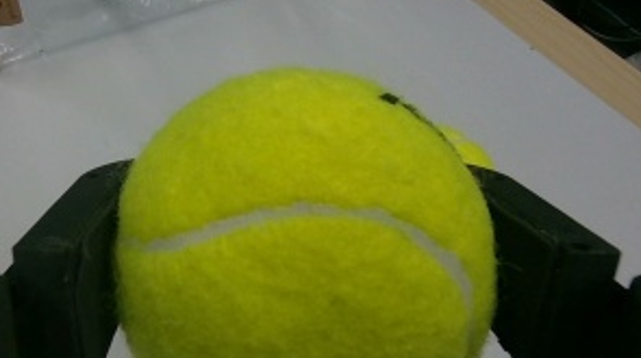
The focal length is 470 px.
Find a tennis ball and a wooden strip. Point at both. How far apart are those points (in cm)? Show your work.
Tennis ball: at (305, 259), depth ~ 6.0 cm
Wooden strip: at (622, 85), depth ~ 36.1 cm
Offset across the image ~ 28.9 cm
Depth offset = 36.1 - 6.0 = 30.1 cm
Straight-line distance = sqrt(offset across the image**2 + depth offset**2) = sqrt(28.9**2 + 30.1**2) = 41.7 cm
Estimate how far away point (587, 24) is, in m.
1.440
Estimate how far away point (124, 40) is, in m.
0.295
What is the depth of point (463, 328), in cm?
6.4
